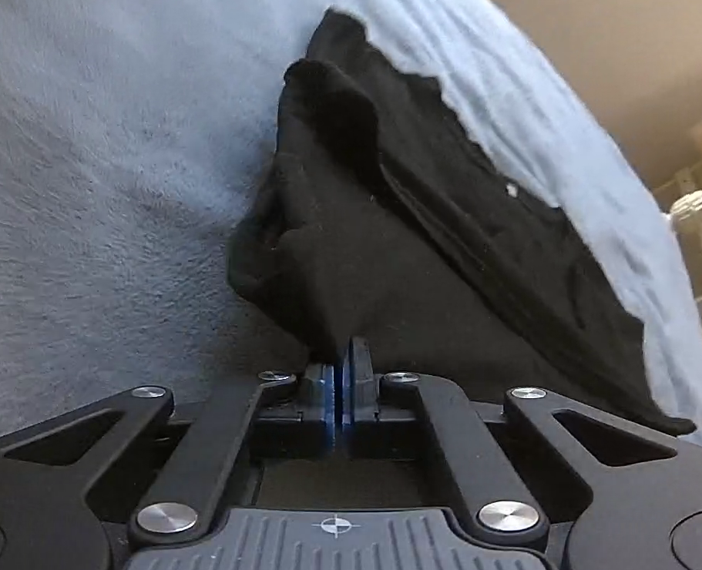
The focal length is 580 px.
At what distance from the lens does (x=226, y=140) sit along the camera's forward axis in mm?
251

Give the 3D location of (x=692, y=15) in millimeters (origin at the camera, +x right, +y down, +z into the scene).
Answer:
(995, -739, 1308)

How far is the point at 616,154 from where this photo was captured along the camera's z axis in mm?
901

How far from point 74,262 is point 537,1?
1.518 meters

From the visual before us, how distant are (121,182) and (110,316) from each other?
0.178 ft

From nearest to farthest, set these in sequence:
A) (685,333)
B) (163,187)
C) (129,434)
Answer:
(129,434), (163,187), (685,333)

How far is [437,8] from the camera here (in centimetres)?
56.0

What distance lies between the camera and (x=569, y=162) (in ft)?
2.143

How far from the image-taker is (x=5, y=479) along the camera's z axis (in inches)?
2.60

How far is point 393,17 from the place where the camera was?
45.6 centimetres

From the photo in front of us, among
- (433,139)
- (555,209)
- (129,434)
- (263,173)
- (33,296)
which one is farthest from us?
(555,209)

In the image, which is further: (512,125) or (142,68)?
(512,125)

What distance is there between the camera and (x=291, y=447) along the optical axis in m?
0.102

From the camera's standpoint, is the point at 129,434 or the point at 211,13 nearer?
the point at 129,434

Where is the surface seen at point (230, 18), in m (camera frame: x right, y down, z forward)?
(-0.067, -0.147, 0.290)

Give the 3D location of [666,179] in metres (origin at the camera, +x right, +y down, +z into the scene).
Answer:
(1.067, -0.327, 1.708)

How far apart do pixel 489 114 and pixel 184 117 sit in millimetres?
357

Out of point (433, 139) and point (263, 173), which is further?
point (433, 139)

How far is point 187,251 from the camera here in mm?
212

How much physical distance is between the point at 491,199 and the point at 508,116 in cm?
19.2

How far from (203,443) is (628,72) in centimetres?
174.2

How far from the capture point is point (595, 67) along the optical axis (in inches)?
58.12

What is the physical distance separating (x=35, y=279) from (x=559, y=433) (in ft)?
0.514
